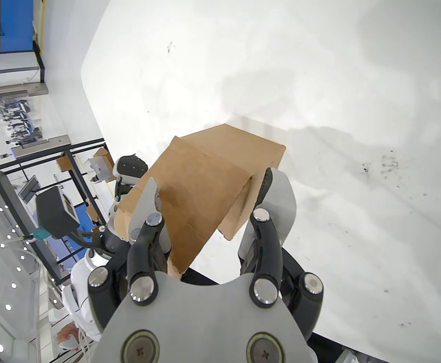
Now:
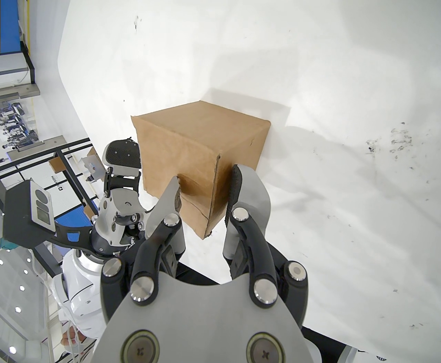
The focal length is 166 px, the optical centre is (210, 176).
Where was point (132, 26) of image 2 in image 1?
[165, 50]
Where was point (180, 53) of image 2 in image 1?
[210, 79]
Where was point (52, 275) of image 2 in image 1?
[52, 273]
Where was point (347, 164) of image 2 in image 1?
[346, 181]
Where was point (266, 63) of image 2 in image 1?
[285, 96]
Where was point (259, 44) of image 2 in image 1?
[280, 81]
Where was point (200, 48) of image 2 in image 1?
[228, 78]
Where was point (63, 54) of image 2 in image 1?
[89, 63]
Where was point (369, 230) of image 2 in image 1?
[364, 237]
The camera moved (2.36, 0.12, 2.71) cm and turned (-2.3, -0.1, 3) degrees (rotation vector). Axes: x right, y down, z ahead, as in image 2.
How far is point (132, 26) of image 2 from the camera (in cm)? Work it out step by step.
In image 1: (165, 50)
Lens distortion: too large to triangulate
Estimated depth ≈ 18.4 cm
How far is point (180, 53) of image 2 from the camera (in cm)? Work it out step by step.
In image 1: (210, 79)
Lens distortion: too large to triangulate
Estimated depth ≈ 16.2 cm
